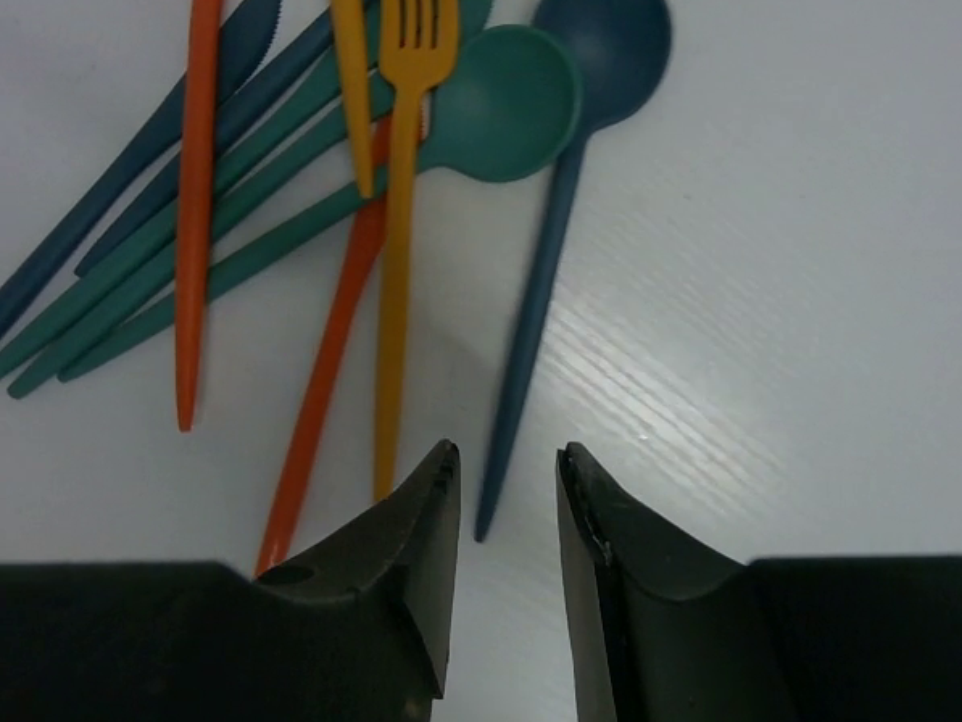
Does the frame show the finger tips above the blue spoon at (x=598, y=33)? no
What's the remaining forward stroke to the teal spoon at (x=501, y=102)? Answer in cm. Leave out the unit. 9.1
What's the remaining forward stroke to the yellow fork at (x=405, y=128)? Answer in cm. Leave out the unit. 8.3
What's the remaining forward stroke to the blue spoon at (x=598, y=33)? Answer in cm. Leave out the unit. 10.3
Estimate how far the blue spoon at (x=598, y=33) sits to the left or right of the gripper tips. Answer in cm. right 2.6
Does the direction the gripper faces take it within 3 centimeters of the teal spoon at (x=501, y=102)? no
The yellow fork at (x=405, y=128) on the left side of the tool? yes
